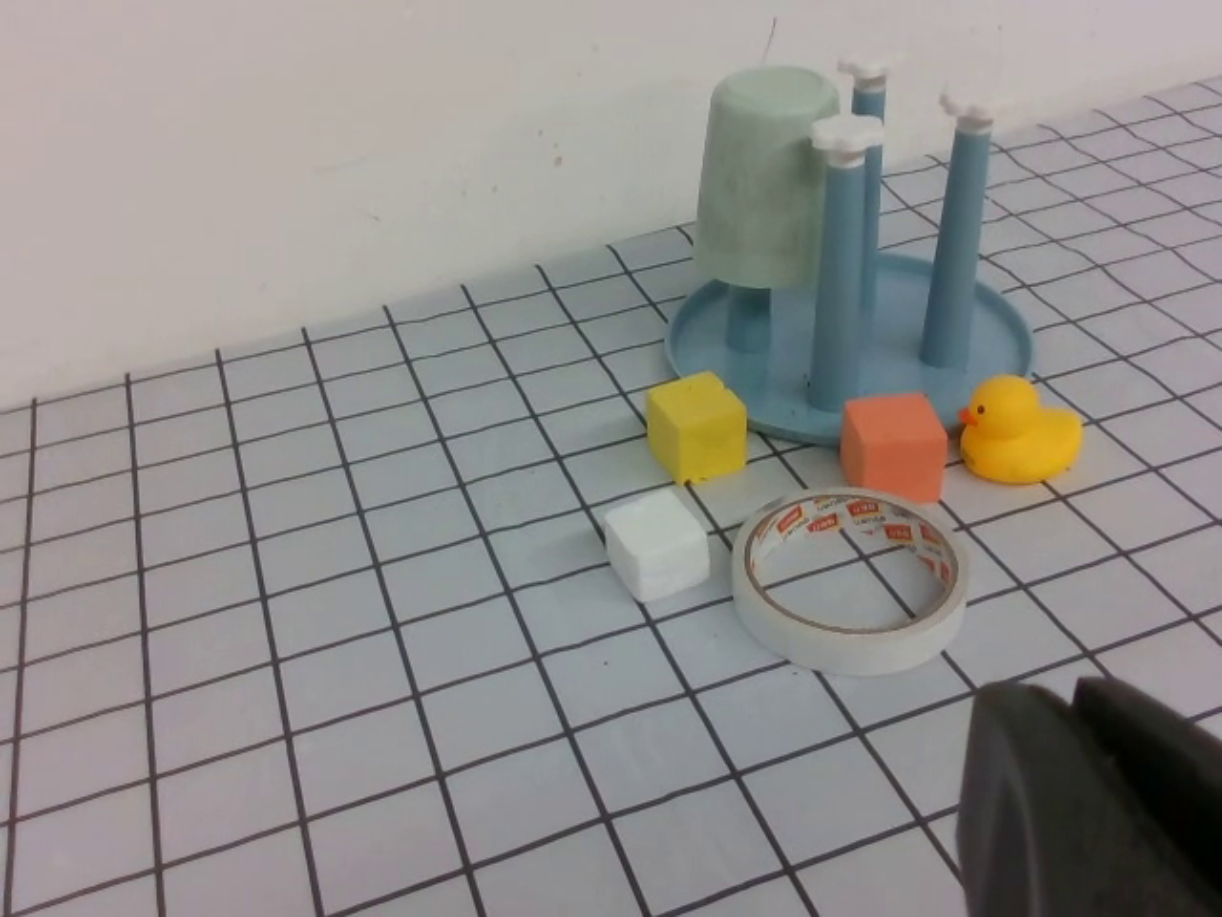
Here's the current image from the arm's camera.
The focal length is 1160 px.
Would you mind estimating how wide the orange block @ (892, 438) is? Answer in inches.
Around 1.7 inches, I'd say.
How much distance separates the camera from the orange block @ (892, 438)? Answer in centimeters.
Looks like 45.6 centimeters.
